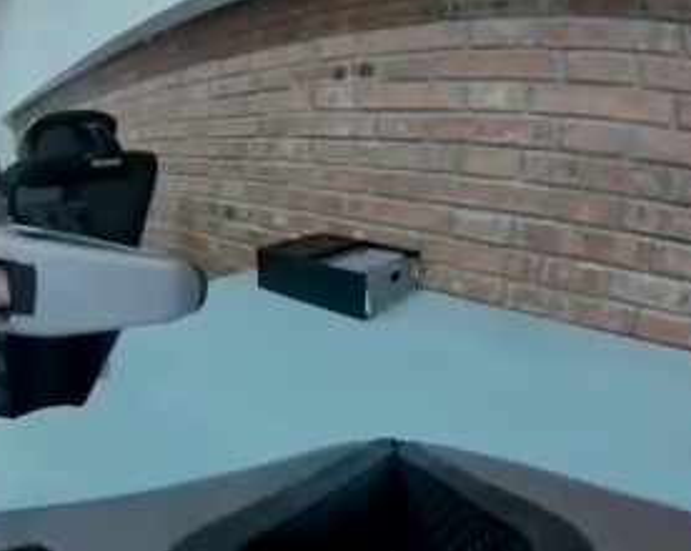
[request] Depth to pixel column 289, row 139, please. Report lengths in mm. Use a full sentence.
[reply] Pixel column 289, row 139 has a depth from the camera of 910 millimetres.
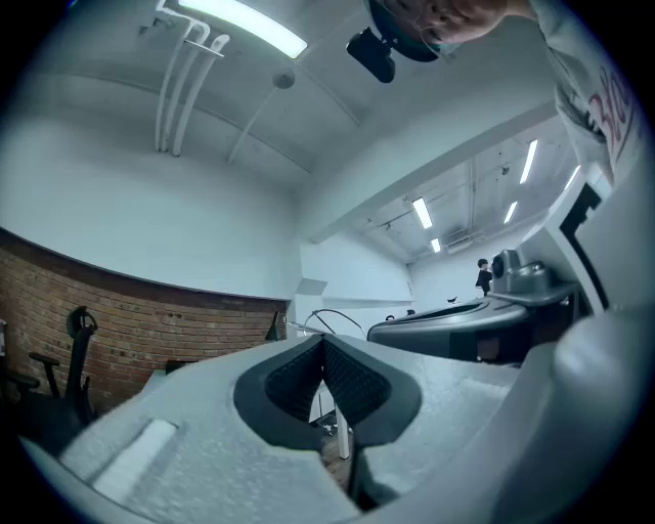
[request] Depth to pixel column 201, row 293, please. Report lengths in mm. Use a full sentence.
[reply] Pixel column 201, row 293 has a depth from the camera of 1139 millimetres.
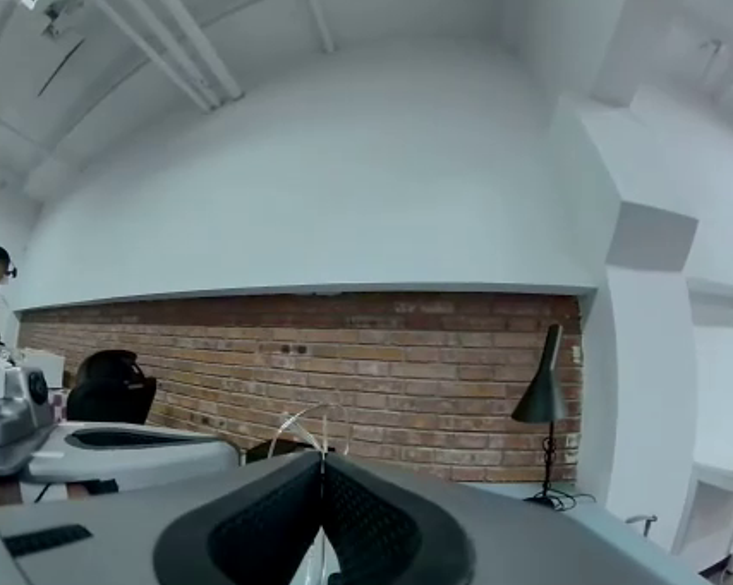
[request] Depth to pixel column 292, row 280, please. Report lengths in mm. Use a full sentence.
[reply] Pixel column 292, row 280 has a depth from the camera of 929 millimetres.
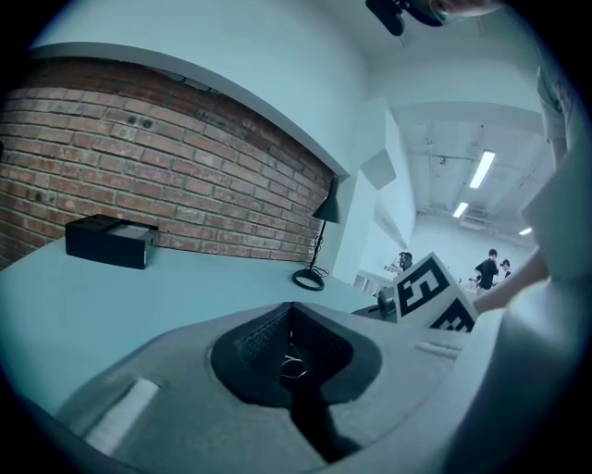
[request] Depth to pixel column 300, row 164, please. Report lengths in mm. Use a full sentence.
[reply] Pixel column 300, row 164 has a depth from the camera of 767 millimetres.
